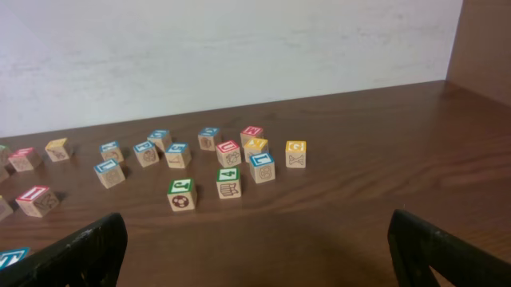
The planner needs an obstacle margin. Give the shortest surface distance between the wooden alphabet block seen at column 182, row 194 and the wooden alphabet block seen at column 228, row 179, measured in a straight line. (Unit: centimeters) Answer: 2.9
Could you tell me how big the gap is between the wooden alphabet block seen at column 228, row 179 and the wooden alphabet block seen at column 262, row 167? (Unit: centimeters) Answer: 2.1
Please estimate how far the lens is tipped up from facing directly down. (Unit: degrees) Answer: 59
